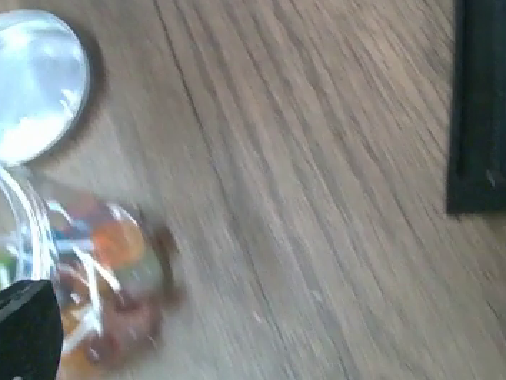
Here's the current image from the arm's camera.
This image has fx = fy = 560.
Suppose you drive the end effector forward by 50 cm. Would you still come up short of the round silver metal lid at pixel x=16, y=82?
no
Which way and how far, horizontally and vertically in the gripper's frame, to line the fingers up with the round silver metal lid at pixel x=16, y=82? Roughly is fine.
left 15 cm, down 4 cm
